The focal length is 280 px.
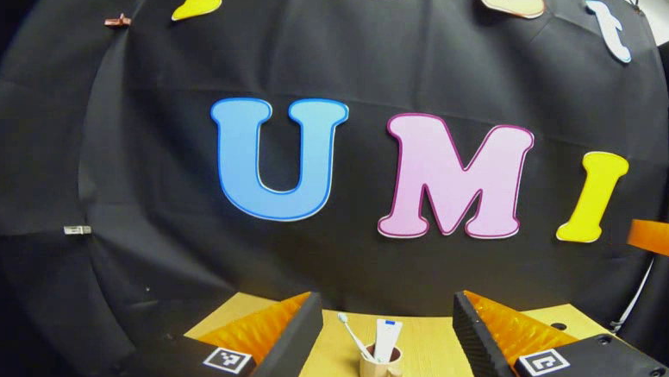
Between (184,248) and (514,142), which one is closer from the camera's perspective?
(514,142)

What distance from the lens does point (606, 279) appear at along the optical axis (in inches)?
20.87

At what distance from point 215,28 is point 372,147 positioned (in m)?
0.587

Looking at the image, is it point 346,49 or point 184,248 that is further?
point 184,248

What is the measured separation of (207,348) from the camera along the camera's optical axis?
7.9 centimetres

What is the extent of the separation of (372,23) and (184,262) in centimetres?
89.0

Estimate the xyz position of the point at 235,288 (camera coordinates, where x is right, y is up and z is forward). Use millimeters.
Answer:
(-321, -350, 777)

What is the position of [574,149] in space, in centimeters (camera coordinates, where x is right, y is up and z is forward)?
(60.6, 10.7, 50.2)

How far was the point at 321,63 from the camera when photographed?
1.923 ft

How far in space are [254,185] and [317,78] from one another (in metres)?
0.315

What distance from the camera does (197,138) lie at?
0.636 m

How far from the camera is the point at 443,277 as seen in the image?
2.120 feet

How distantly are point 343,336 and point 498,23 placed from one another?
1.015 metres

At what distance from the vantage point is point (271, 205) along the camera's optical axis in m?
0.638

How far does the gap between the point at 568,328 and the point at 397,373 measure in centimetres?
55.7

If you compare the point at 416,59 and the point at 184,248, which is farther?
the point at 184,248

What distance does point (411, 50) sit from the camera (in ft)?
1.821

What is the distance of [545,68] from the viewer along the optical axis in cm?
48.5

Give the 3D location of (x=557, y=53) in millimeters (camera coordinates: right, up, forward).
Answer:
(562, 403, 461)

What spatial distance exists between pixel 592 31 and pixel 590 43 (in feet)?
0.207

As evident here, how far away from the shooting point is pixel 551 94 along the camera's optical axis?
1.631ft
